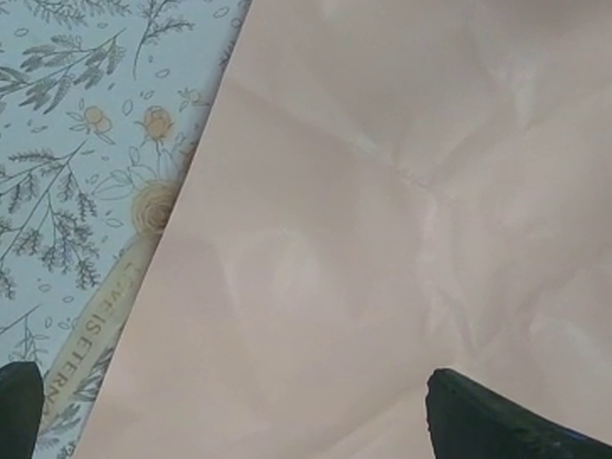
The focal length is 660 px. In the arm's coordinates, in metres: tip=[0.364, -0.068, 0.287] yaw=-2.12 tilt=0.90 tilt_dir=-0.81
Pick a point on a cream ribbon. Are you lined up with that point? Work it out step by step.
Cream ribbon: at (100, 327)
Going straight down, the gripper lands at: (102, 322)
Gap right in the image ≈ -0.002 m
Gap up in the image ≈ -0.002 m
Image right, in the arm's axes = (cos(yaw), sin(yaw)) = (cos(-2.12), sin(-2.12)) = (-0.522, -0.853)
Image up, in the arm's axes = (-sin(yaw), cos(yaw)) = (0.853, -0.522)
Move = gap right · image right + gap up · image up = -0.002 · (-0.522, -0.853) + (-0.002) · (0.853, -0.522) = (-0.001, 0.003) m
Target = tip + move = (0.364, -0.068) + (-0.001, 0.003) = (0.363, -0.065) m
Distance to move = √((-0.001)² + 0.003²) = 0.003 m
Lined up (within 0.02 m)? 0.003 < 0.02, so yes
